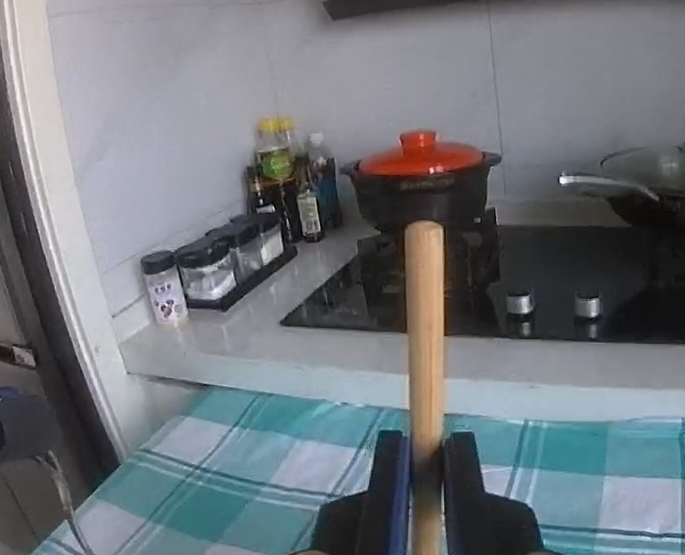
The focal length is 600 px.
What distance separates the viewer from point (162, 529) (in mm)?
570

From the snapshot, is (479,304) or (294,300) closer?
(479,304)

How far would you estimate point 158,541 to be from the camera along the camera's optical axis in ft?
1.820

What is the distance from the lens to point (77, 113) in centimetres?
80.0

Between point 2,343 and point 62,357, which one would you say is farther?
point 2,343

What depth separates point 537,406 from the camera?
62.1cm

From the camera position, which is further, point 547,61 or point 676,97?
point 547,61

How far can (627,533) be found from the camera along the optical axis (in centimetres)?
45.2

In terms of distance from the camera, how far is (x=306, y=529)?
54.4cm

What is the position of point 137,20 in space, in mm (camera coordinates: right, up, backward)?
(-346, 418, -884)

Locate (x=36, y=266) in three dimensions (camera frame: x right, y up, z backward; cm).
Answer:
(-45.4, 1.8, -80.8)

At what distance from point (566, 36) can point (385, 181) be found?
1.537 feet

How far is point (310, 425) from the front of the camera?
0.701 metres

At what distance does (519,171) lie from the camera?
43.80 inches

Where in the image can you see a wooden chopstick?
(427,394)

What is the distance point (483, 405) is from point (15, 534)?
150.0 cm

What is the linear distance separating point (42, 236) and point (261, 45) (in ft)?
2.151

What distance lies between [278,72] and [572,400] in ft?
3.106
